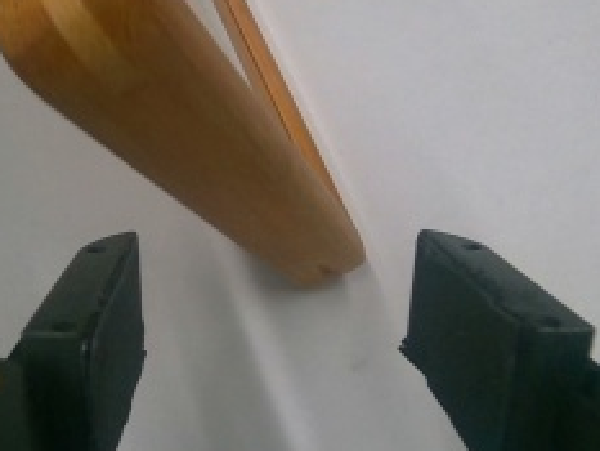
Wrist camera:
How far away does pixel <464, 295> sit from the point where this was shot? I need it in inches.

~3.4 in.

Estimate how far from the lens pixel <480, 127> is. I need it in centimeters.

~20.6 cm.

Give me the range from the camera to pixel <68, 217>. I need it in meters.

~0.172 m.

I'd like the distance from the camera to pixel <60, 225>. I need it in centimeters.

~17.0 cm.

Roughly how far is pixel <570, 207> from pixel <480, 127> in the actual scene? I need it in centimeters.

~4.0 cm.

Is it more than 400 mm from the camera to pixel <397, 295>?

Nope.

